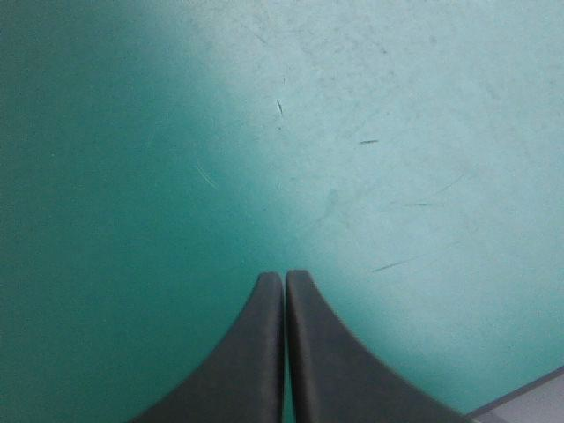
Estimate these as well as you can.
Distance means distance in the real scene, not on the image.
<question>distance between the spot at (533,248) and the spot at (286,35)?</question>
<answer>around 6.3 in</answer>
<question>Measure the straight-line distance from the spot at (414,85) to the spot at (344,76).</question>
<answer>around 1.4 in</answer>
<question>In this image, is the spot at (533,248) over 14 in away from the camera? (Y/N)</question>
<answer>N</answer>
